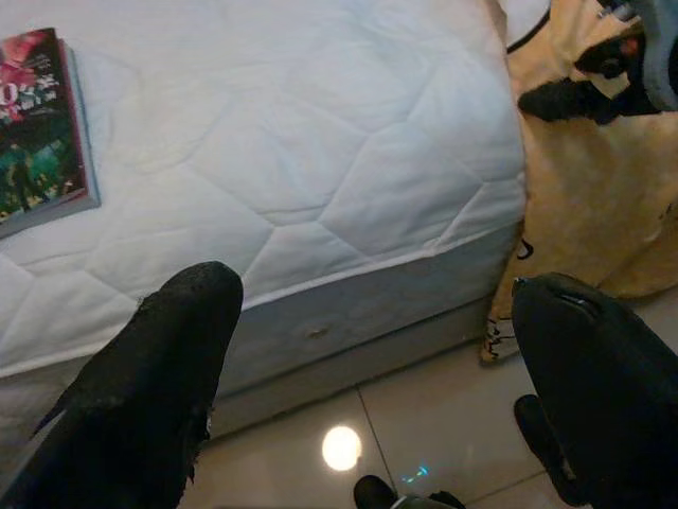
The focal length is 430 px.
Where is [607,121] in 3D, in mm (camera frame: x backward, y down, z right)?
(-323, -101, 197)

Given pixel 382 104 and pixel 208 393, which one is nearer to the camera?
pixel 208 393

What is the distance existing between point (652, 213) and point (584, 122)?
0.547 feet

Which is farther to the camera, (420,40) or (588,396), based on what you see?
(420,40)

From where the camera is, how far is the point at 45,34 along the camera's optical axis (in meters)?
0.414

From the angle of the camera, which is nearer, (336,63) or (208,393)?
(208,393)

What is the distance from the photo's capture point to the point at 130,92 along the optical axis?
407 millimetres

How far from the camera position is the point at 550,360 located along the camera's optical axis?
0.084 meters

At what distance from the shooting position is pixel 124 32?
0.449m

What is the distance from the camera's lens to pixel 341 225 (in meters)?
0.377

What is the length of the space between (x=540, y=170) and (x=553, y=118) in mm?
51

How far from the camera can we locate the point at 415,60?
402mm

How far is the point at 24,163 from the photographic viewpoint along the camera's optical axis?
35.6cm

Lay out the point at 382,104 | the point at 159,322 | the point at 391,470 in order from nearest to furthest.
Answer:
the point at 159,322, the point at 382,104, the point at 391,470

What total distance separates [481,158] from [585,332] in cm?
34.1

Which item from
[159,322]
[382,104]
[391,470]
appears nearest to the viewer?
[159,322]

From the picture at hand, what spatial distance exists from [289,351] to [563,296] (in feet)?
1.551

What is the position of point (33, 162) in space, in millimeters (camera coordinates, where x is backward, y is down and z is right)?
(-355, -78, -256)

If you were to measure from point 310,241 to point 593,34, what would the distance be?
0.867 feet

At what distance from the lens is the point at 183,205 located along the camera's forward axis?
357 mm

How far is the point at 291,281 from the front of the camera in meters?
0.391

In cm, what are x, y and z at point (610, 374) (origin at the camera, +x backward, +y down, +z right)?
(-6.8, 1.8, 4.2)

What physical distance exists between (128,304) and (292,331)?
178mm
